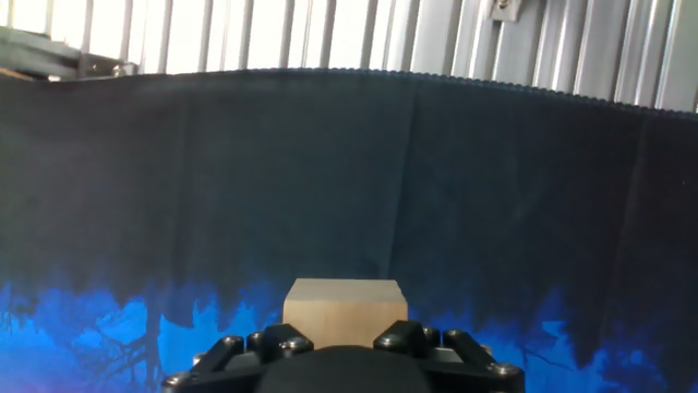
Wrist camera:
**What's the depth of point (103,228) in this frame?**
495 millimetres

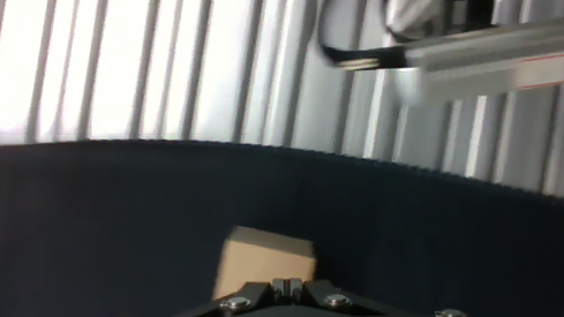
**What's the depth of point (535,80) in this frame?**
213 millimetres

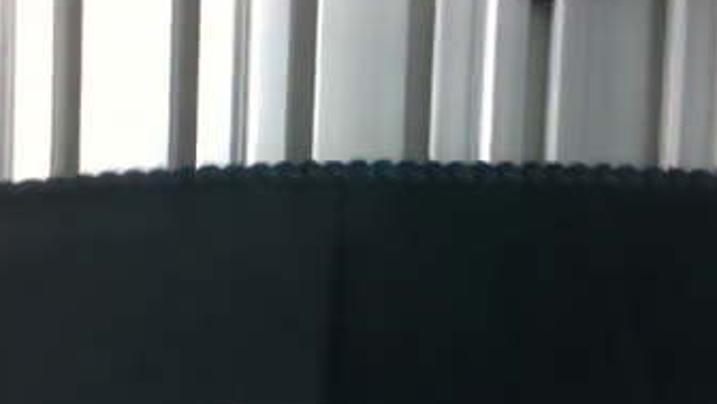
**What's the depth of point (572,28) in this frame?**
324 millimetres

